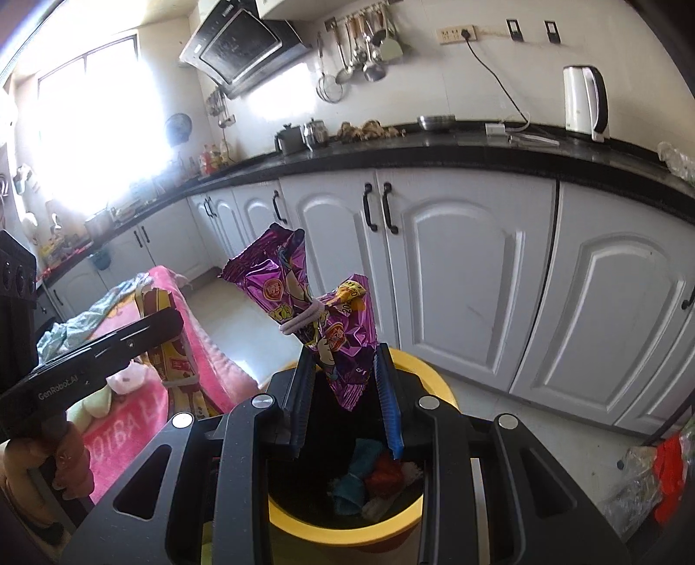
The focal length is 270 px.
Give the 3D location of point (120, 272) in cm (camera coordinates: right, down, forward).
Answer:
(-152.7, -8.9, 132.4)

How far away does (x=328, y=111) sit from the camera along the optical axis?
3.814 ft

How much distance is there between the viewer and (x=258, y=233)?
112.2cm

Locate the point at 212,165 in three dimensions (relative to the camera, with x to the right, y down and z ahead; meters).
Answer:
(-1.065, -0.961, 1.790)

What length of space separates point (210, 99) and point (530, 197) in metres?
2.570

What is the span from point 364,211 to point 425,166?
0.220m

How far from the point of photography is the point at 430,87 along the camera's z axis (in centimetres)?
79.2

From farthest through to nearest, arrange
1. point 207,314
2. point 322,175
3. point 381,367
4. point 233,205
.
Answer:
point 207,314 > point 233,205 > point 322,175 > point 381,367

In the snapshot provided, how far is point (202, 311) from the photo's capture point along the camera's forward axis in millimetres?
1574

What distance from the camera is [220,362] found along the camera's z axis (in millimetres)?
346

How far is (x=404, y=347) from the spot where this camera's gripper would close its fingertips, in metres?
0.771

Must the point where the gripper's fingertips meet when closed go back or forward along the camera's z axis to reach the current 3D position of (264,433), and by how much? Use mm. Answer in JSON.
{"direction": "back", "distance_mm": 60}

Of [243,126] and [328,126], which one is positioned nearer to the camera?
[328,126]

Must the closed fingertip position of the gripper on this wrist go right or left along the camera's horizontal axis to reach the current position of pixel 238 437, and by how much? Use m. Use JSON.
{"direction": "left", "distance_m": 0.031}

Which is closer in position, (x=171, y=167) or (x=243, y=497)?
(x=243, y=497)

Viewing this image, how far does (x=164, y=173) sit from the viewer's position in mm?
1768

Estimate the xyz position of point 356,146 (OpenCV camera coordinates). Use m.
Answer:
(0.034, -0.437, 0.755)

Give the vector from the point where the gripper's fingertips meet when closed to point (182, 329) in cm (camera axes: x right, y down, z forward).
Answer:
(-10.5, -0.9, 1.6)

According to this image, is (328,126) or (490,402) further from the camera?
(328,126)

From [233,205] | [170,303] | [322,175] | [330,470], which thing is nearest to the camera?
[170,303]

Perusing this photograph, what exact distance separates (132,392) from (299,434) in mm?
388

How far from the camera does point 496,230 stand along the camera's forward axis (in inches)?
17.68

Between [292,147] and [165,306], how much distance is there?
1.411 m

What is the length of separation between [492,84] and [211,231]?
67.90 inches

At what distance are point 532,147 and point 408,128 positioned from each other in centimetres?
70.6

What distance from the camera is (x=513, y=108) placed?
637 millimetres

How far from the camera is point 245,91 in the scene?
143.2 centimetres
